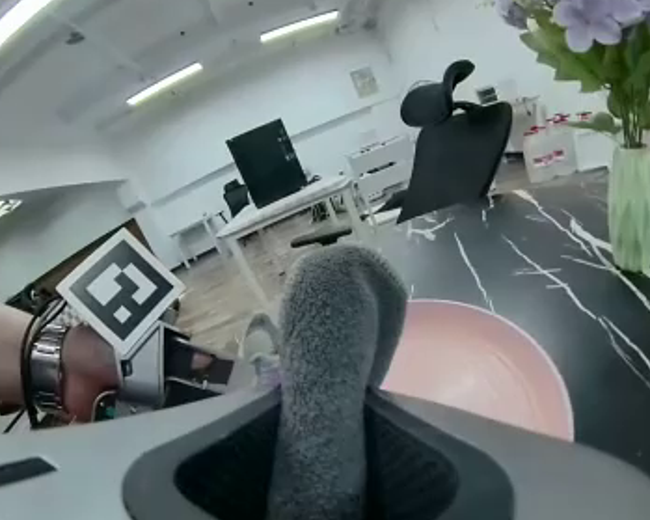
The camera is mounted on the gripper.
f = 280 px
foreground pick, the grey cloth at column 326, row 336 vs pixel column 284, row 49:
grey cloth at column 326, row 336
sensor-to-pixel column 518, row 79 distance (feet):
8
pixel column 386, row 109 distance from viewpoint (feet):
16
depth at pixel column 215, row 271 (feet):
14
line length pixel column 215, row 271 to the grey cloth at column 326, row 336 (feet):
14
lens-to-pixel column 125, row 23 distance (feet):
7
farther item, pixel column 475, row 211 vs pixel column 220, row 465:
pixel column 475, row 211
